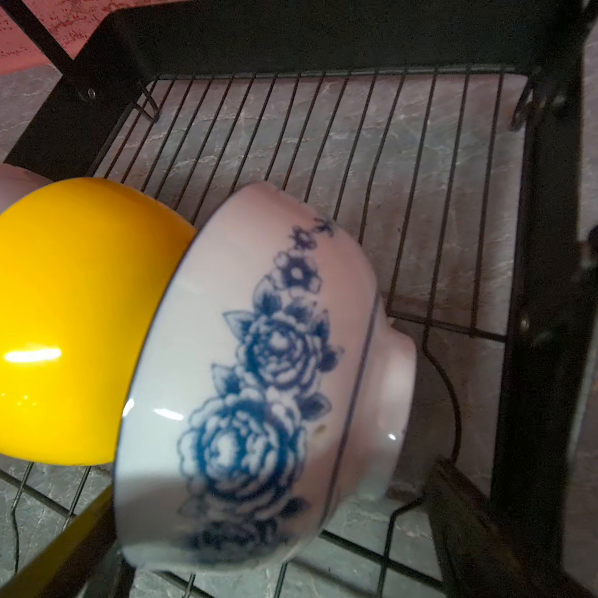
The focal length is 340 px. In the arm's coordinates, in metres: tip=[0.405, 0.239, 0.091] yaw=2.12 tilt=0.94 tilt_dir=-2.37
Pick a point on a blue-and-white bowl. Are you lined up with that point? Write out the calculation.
Blue-and-white bowl: pixel (270, 401)
Going straight down, the gripper lands at: (279, 482)
Error right in the image ≈ 0.009 m (measured in the arm's xy plane; from this camera angle, the point appears left of the landing spot)
Error up in the image ≈ 0.015 m
Image right, in the arm's axes = (cos(yaw), sin(yaw)) = (cos(2.12), sin(2.12)) = (-0.522, 0.853)
Image up, in the arm's axes = (-sin(yaw), cos(yaw)) = (-0.853, -0.522)
Move = error right · image right + error up · image up = 0.009 · (-0.522, 0.853) + 0.015 · (-0.853, -0.522) = (-0.017, 0.000) m
Goal = tip + move = (0.405, 0.239) + (-0.017, 0.000) = (0.388, 0.239) m
Length of the move = √((-0.017)² + 0.000²) = 0.017 m
Lined up (within 0.02 m)? 0.017 < 0.02, so yes
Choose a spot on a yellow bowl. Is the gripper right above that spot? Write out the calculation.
Yellow bowl: pixel (65, 275)
Going straight down, the gripper lands at: (279, 482)
Error right in the image ≈ -0.056 m
Error up in the image ≈ 0.052 m
Image right, in the arm's axes = (cos(yaw), sin(yaw)) = (cos(2.12), sin(2.12)) = (-0.522, 0.853)
Image up, in the arm's axes = (-sin(yaw), cos(yaw)) = (-0.853, -0.522)
Move = error right · image right + error up · image up = -0.056 · (-0.522, 0.853) + 0.052 · (-0.853, -0.522) = (-0.015, -0.075) m
Goal = tip + move = (0.405, 0.239) + (-0.015, -0.075) = (0.390, 0.164) m
Length of the move = √((-0.015)² + (-0.075)²) = 0.076 m
Lined up (within 0.02 m)? 0.076 ≥ 0.02, so no
